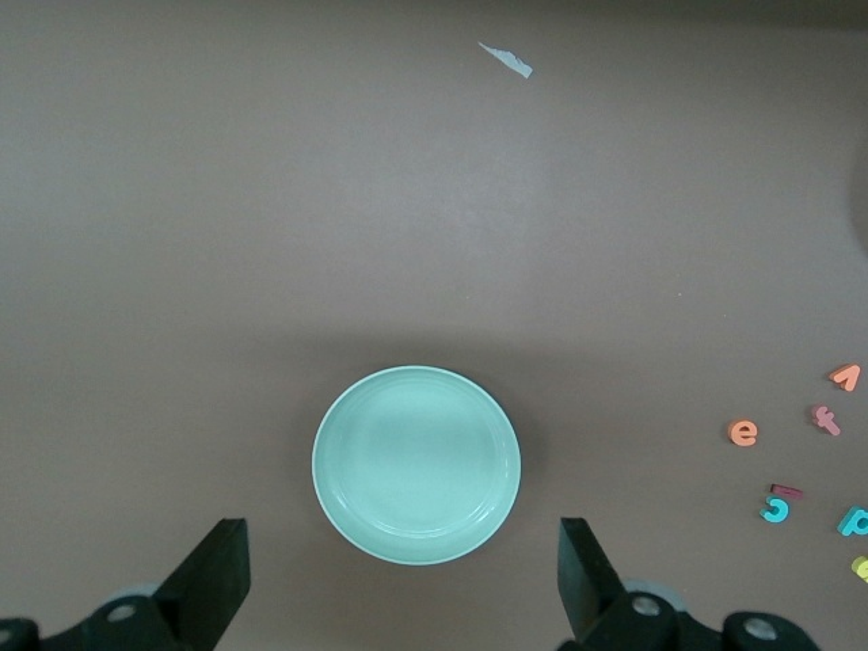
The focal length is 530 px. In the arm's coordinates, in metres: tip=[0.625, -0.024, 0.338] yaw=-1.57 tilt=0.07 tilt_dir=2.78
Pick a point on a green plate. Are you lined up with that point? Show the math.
Green plate: pixel (417, 460)
Spot straight below the gripper: (437, 339)
Offset right in the image ≈ -0.021 m
Offset up in the image ≈ -0.119 m
Image right, in the arm's axes = (cos(yaw), sin(yaw)) = (cos(-1.57), sin(-1.57)) = (0.001, -1.000)
Image up, in the arm's axes = (-sin(yaw), cos(yaw)) = (1.000, 0.001)
Move = offset right × image right + offset up × image up = -0.021 × (0.001, -1.000) + (-0.119) × (1.000, 0.001) = (-0.119, 0.021) m
New position = tip + move = (0.625, -0.024) + (-0.119, 0.021) = (0.506, -0.003) m
Distance to move = √((-0.119)² + 0.021²) = 0.121 m
Lined up (within 0.02 m)? 0.121 ≥ 0.02, so no
